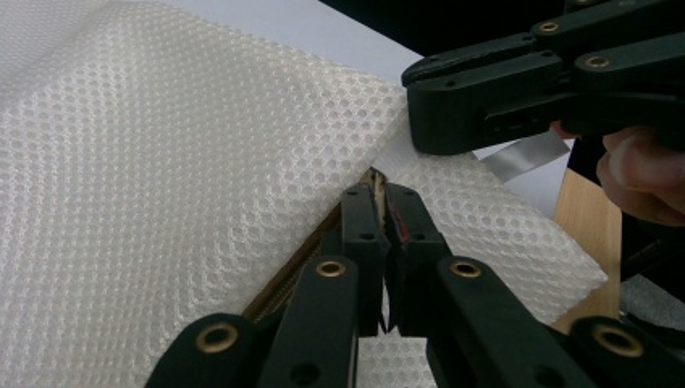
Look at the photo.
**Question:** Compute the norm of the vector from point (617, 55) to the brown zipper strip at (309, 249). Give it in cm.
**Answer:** My estimate is 10.1 cm.

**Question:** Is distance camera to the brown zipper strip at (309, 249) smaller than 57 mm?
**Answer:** No

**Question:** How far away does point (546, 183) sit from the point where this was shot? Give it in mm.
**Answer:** Roughly 257 mm.

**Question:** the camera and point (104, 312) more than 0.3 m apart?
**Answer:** No

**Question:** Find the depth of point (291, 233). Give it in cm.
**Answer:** It's about 10.7 cm away.

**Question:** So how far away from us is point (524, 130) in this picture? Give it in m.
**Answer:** 0.102 m or so.

